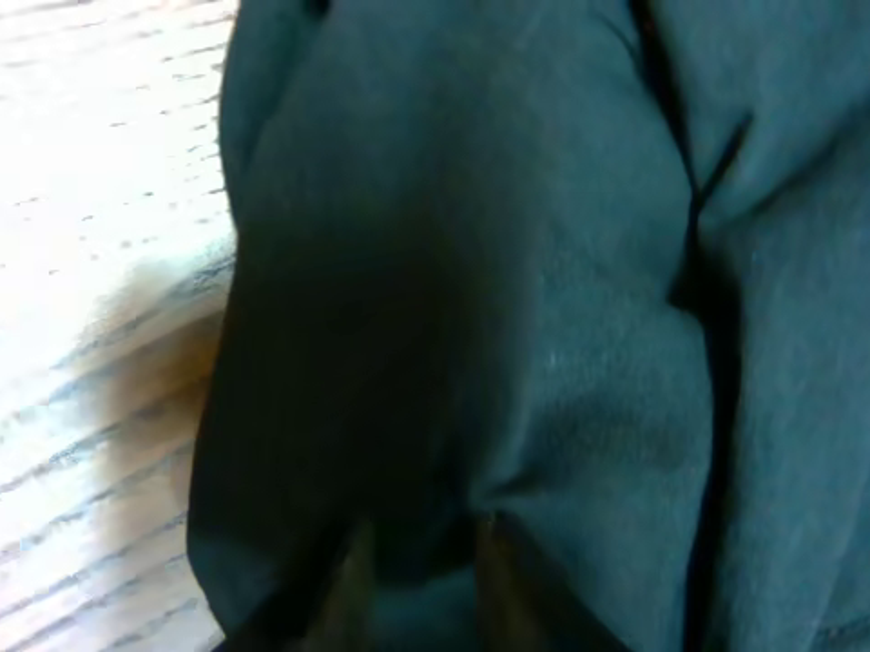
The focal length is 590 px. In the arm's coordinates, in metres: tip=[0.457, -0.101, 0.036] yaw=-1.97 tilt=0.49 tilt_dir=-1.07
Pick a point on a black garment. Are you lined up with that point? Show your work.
Black garment: at (571, 272)
Going straight down, the gripper lands at: (363, 468)
Error right in the image ~ 0.047 m
Error up in the image ~ 0.045 m
Image right, in the arm's axes = (cos(yaw), sin(yaw)) = (cos(-1.97), sin(-1.97)) = (-0.389, -0.921)
Image up, in the arm's axes = (-sin(yaw), cos(yaw)) = (0.921, -0.389)
Move = error right * image right + error up * image up = 0.047 * (-0.389, -0.921) + 0.045 * (0.921, -0.389) = (0.023, -0.061) m
New position = tip + move = (0.457, -0.101) + (0.023, -0.061) = (0.480, -0.162) m
Distance to move = sqrt(0.023**2 + (-0.061)**2) = 0.065 m
Lined up (within 0.02 m)? 0.065 >= 0.02, so no
